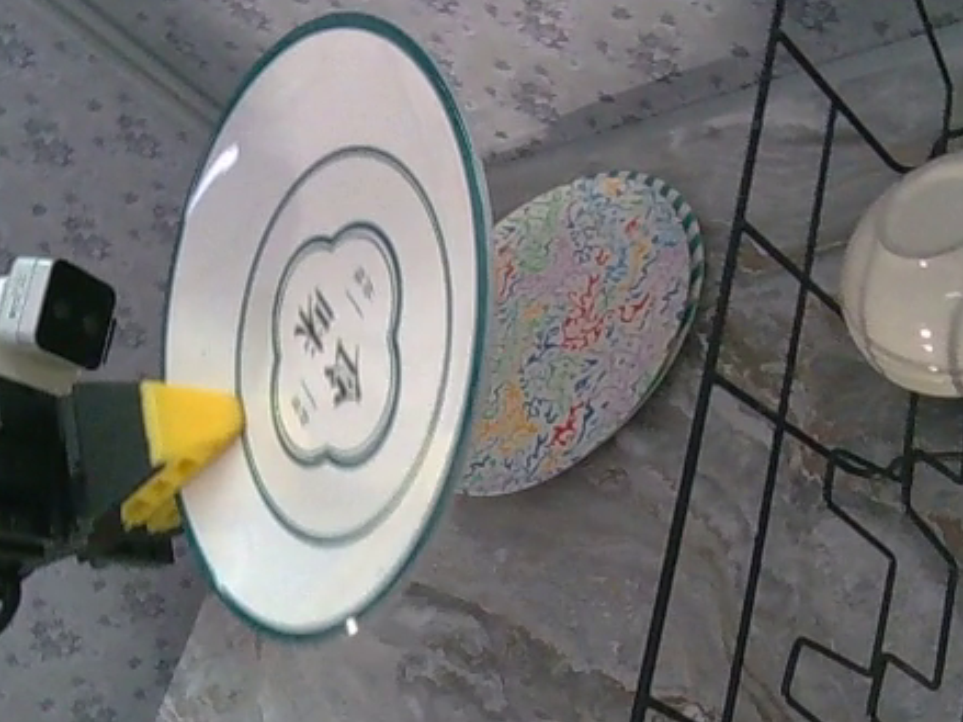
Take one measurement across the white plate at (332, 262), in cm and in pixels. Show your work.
Physical size ≈ 18.7 cm
Edge pixels: (292, 634), (358, 16)
Size in the image = √((358 − 292)² + (634 − 16)²) = 622 px
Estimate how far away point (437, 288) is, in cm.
23.8
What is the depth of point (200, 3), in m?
0.733
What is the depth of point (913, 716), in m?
0.365
